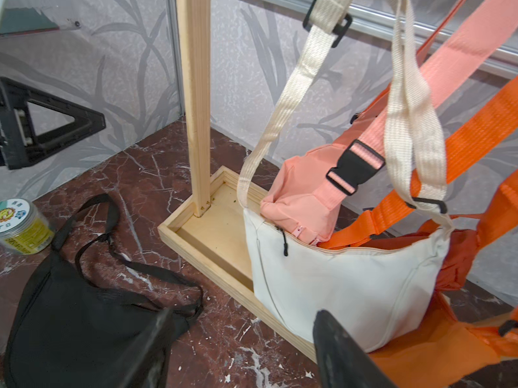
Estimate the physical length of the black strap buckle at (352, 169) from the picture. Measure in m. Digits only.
0.062
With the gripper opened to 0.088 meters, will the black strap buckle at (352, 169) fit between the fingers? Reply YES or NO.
YES
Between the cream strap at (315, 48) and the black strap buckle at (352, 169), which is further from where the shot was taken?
black strap buckle
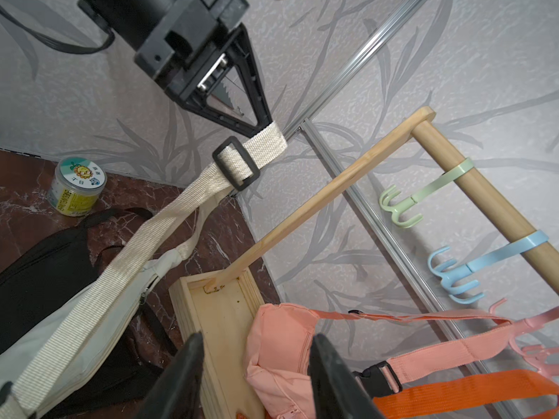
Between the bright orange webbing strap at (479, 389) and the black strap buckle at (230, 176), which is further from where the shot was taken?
bright orange webbing strap
